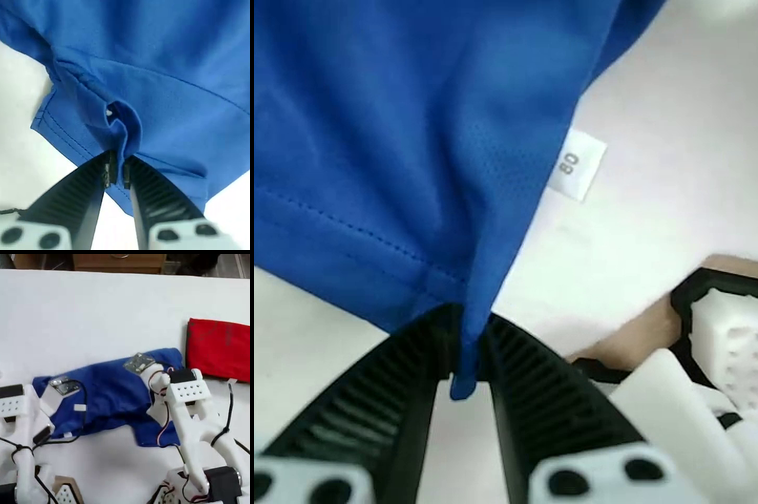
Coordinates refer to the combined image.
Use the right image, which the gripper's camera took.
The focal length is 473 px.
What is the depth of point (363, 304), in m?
0.14
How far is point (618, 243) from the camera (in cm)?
15.3
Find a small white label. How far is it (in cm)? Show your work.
Position in the image: (578, 163)
Endpoints: (563, 194), (589, 136)
Size in the image = √((589 - 563)² + (194 - 136)²) = 64 px
True size ≈ 1.8 cm
Depth = focal length × true size / size in the image = 473 × 1.8 / 64 = 13.3 cm
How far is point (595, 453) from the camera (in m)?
0.08
